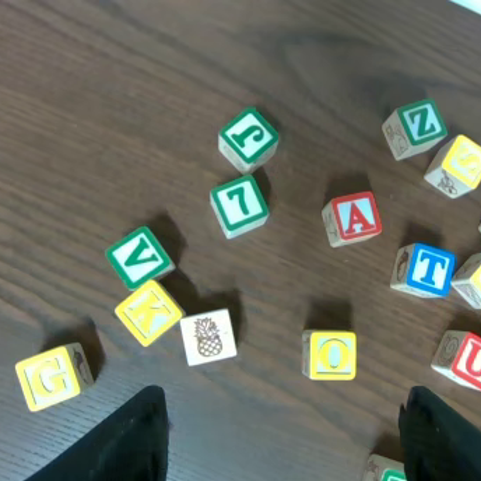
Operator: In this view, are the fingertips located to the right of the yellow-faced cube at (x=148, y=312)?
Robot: yes
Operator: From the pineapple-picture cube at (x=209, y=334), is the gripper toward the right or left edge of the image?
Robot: right
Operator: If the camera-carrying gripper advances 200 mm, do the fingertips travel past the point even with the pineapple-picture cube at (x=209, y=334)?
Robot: yes
